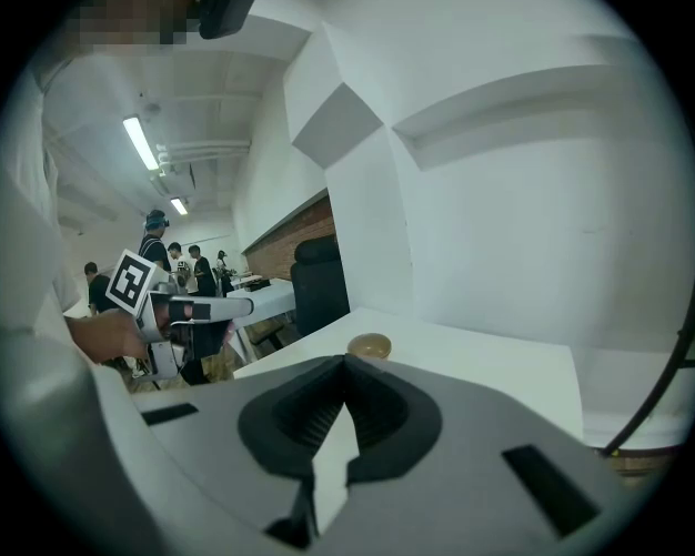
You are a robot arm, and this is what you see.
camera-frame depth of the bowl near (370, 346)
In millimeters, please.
462
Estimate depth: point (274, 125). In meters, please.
1.162
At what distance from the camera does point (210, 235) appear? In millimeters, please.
3781
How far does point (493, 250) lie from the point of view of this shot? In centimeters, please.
47.7
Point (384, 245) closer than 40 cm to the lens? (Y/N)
N.
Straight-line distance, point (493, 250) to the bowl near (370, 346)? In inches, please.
21.1
